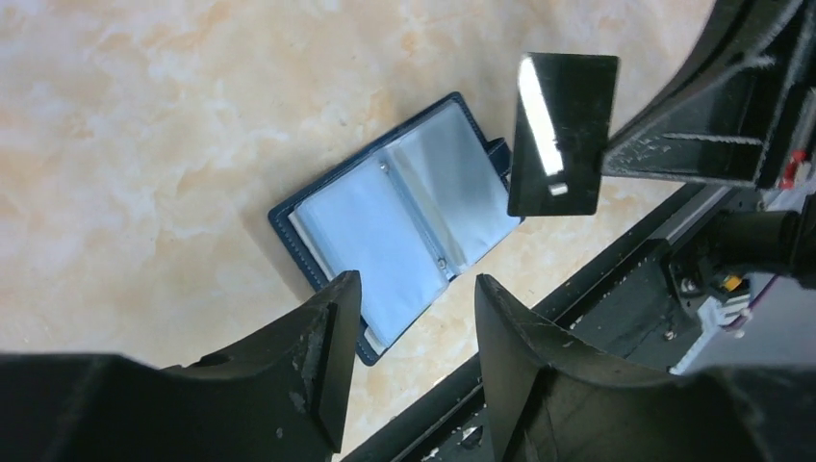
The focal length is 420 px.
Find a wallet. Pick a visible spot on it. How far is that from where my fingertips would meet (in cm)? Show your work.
Where the fingertips would meet: pixel (414, 285), depth: about 14.9 cm
Wallet: pixel (400, 217), depth: about 24.8 cm
Forward = object depth - fingertip depth = 24.8 - 14.9 = 9.9 cm
Right of the fingertips: about -0.8 cm
Down from the fingertips: about -2.8 cm
Straight-line distance = sqrt(forward^2 + right^2 + down^2) = sqrt(9.9^2 + (-0.8)^2 + (-2.8)^2) = 10.3 cm
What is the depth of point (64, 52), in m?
0.18
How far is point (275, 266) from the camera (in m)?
0.23
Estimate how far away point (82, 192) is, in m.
0.19
